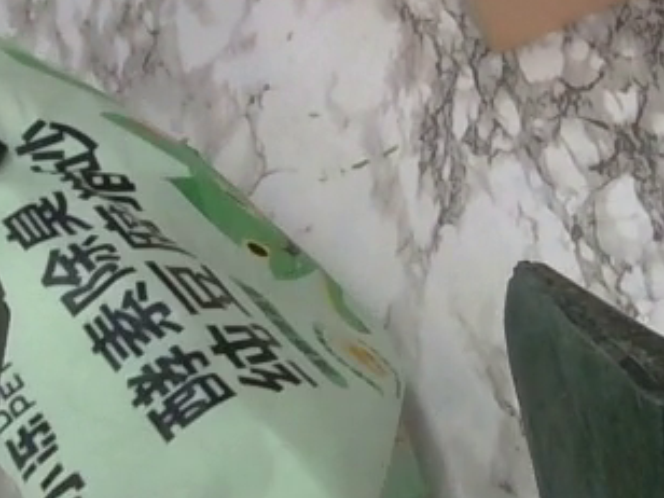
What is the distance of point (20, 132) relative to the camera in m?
0.323

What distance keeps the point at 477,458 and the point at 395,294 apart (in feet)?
0.266

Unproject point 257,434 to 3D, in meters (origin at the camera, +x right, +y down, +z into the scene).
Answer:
(-0.019, 0.047, 0.244)

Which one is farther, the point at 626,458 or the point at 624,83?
the point at 624,83

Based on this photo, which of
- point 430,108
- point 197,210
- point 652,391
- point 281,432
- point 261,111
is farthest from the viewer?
point 261,111

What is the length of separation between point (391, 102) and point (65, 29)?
23.4 centimetres

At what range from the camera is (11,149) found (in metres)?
0.319

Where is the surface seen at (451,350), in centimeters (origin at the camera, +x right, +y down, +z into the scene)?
(5.1, 4.3, 41.4)

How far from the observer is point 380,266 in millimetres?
441

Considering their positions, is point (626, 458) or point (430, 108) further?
point (430, 108)

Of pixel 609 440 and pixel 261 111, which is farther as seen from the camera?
pixel 261 111

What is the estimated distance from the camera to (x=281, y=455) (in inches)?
9.50

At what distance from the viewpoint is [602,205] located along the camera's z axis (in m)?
0.415

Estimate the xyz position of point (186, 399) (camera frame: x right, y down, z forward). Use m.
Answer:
(-0.038, 0.039, 0.248)

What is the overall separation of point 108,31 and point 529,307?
0.478 meters

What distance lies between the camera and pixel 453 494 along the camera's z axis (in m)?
0.392

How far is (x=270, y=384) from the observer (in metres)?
0.262

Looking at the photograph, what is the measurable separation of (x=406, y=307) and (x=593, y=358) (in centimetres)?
31.9

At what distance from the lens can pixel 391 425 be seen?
292 mm

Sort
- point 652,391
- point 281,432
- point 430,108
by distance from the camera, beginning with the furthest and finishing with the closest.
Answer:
point 430,108 → point 281,432 → point 652,391

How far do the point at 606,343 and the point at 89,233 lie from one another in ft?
0.692

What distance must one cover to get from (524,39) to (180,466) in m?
0.297

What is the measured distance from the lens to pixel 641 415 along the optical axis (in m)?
0.095
